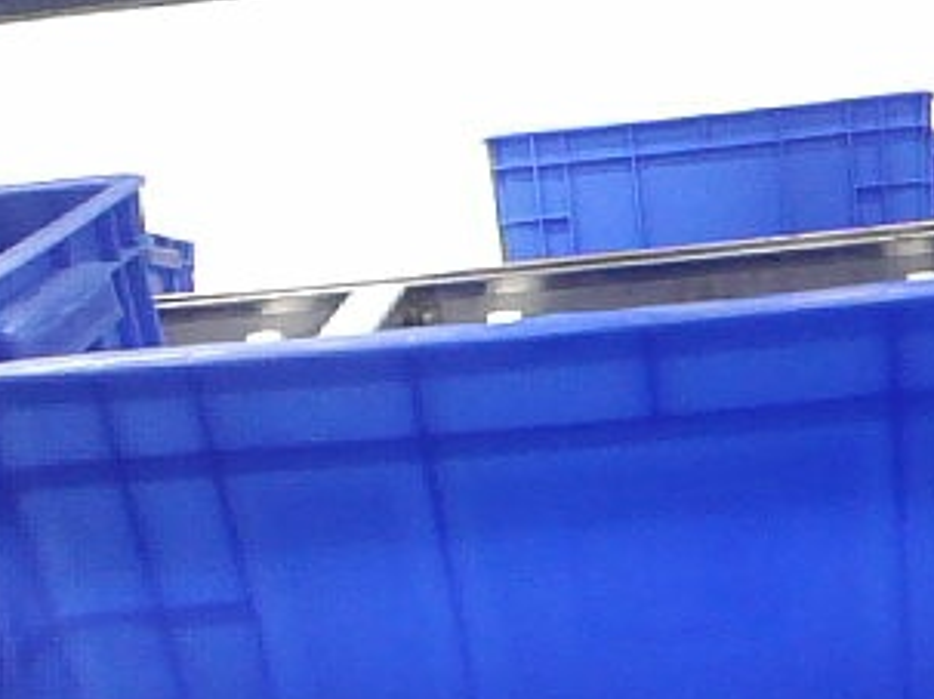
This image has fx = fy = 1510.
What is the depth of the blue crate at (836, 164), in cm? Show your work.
True size ≈ 42.8 cm
Opposite edges: (497, 201), (932, 154)
Size in the image = sqrt((932 - 497)^2 + (201 - 154)^2) = 438 px
Depth = focal length * true size / size in the image = 1510 * 42.8 / 438 = 147.6 cm
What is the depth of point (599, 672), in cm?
48.0
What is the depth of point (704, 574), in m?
0.46
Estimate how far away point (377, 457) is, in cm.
45.2
